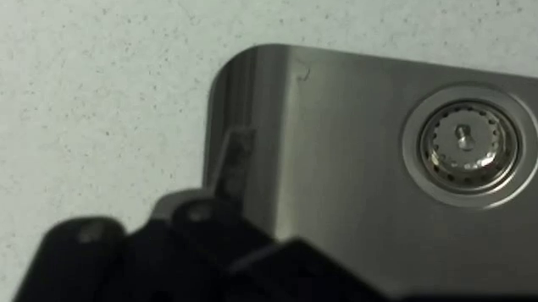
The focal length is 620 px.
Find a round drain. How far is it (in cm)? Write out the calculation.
Location: (469, 128)
Opposite edges: (467, 205), (475, 86)
Span in pixels = sqrt((475 - 467)**2 + (205 - 86)**2) = 119 px
Real span ~ 10.9 cm
Depth = focal length * real span / span in pixels = 620 * 10.9 / 119 = 56.8 cm
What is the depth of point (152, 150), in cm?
40.4
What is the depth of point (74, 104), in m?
0.405
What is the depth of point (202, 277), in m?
0.108
